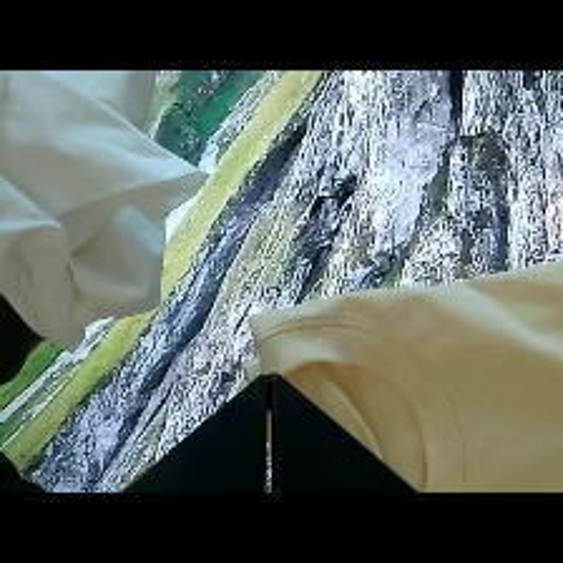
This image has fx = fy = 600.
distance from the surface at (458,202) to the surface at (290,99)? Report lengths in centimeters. Just about 14.0 cm.
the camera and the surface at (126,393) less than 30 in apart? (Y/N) Y
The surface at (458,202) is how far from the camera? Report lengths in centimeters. Roughly 41.4 cm.
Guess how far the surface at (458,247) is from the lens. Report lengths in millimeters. The depth is 413 mm.
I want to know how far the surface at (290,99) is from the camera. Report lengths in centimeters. About 43.5 cm.
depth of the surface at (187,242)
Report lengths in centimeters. Approximately 44.9 cm.
